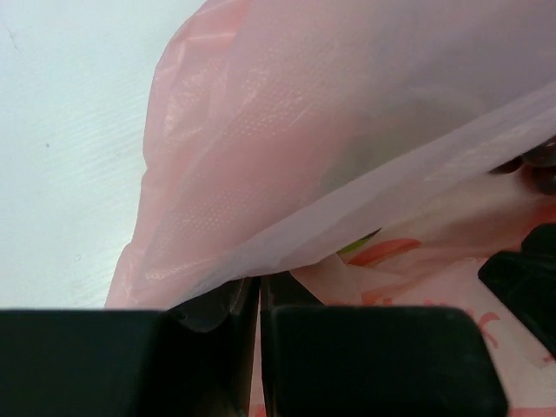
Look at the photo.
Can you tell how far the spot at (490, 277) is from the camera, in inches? 4.3 in
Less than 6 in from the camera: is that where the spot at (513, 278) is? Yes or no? yes
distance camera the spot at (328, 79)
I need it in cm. 16.8 cm
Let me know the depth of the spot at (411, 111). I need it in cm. 17.1 cm
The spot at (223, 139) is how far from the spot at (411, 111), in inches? 3.8 in
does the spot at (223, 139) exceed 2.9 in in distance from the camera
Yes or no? yes
